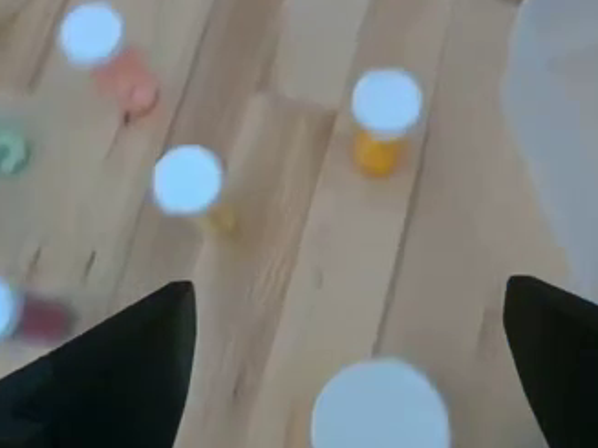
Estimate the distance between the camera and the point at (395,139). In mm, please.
The camera is 242 millimeters from the point at (395,139).
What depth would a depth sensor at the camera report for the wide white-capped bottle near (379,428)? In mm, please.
It's 193 millimeters away.
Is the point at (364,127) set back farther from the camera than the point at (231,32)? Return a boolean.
False
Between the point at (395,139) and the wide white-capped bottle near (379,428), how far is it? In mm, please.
Close to 112 millimeters.
